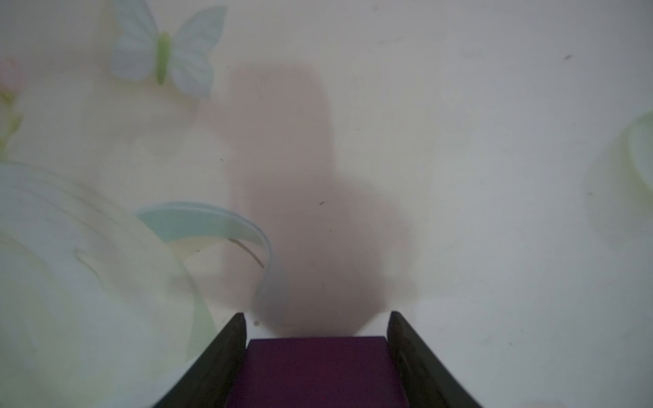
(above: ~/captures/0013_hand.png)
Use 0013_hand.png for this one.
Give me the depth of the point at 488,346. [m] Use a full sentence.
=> By my estimate, the point at 488,346 is 0.11 m from the camera.
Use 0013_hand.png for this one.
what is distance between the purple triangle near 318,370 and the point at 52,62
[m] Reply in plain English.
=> Straight-line distance, the purple triangle near 318,370 to the point at 52,62: 0.15 m.
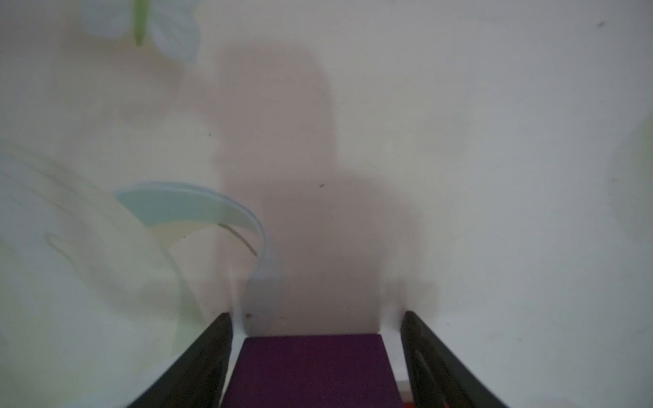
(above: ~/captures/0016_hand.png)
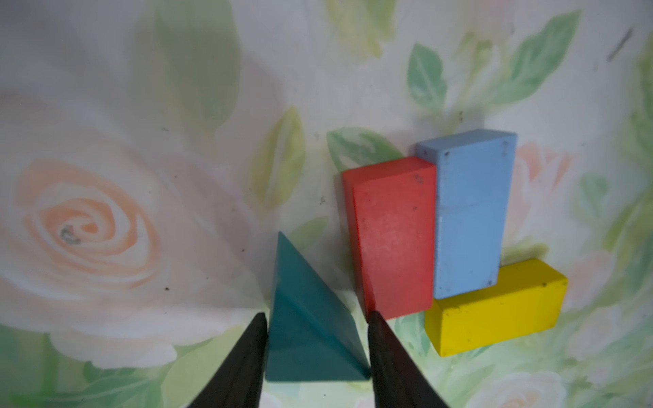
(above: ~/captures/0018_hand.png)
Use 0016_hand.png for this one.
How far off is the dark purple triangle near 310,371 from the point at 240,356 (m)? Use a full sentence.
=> The real-world distance between the point at 240,356 and the dark purple triangle near 310,371 is approximately 0.03 m.
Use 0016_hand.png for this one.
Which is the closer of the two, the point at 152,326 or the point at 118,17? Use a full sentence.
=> Comparing the point at 152,326 and the point at 118,17, the smaller distance from the camera belongs to the point at 118,17.
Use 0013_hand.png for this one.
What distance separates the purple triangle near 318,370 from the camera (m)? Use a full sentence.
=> The camera's distance to the purple triangle near 318,370 comes out to 0.08 m.
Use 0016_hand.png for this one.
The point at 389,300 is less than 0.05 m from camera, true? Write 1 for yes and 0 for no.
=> 0
